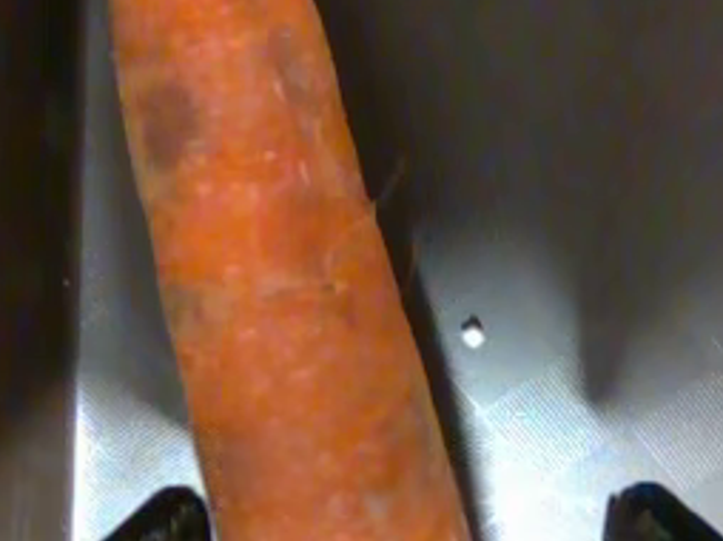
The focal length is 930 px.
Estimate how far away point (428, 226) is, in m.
0.101
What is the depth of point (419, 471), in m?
0.087
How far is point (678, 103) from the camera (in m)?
0.099
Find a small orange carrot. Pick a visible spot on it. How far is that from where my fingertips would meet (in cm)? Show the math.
Where the fingertips would meet: at (402, 533), depth ≈ 9.5 cm
Small orange carrot: at (277, 263), depth ≈ 8.0 cm
Ahead = object depth - fingertip depth = 8.0 - 9.5 = -1.5 cm
Right of the fingertips ≈ -1.1 cm
Down from the fingertips ≈ -2.9 cm
Total distance = √(ahead² + right² + down²) = √((-1.5)² + (-1.1)² + (-2.9)²) = 3.4 cm
